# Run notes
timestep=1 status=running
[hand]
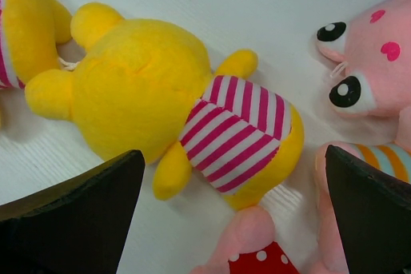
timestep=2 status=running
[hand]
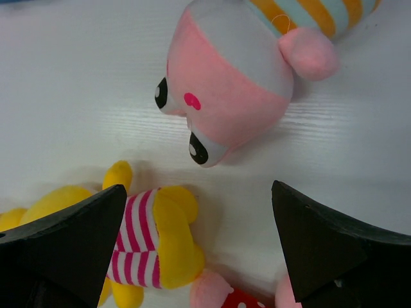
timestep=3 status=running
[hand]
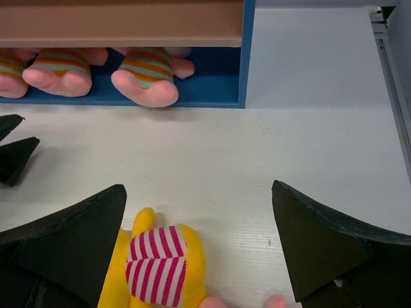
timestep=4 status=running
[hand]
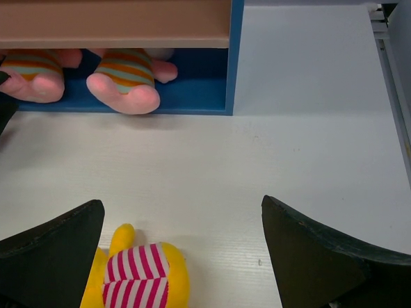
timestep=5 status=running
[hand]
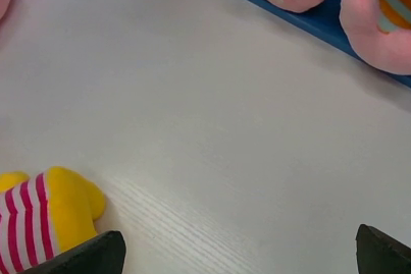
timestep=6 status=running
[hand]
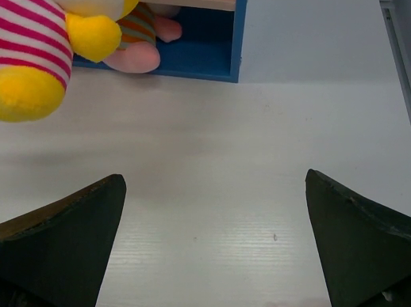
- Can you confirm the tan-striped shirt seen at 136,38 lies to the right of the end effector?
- no
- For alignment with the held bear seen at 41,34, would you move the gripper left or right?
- left
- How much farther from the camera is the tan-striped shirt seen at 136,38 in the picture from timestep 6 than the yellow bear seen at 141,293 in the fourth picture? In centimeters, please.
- 14 cm
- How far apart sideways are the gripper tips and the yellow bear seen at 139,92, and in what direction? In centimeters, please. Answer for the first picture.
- left 6 cm
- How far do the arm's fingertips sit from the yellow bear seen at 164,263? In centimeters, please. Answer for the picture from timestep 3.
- 15 cm
